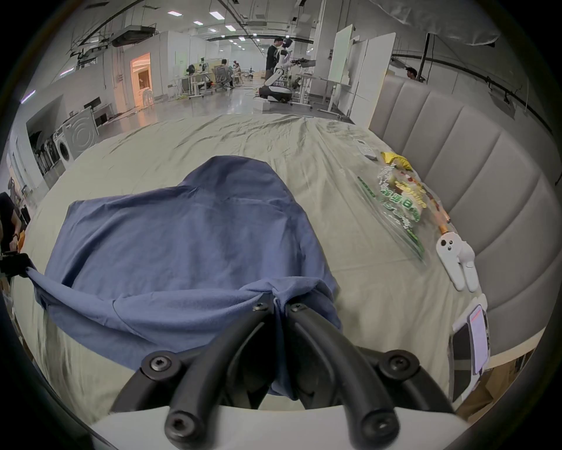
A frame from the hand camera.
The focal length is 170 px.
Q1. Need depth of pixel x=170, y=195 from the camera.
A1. 25.4 cm

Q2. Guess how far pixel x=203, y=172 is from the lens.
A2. 26.8 cm

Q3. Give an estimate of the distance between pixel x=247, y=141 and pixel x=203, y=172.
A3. 24.0 cm

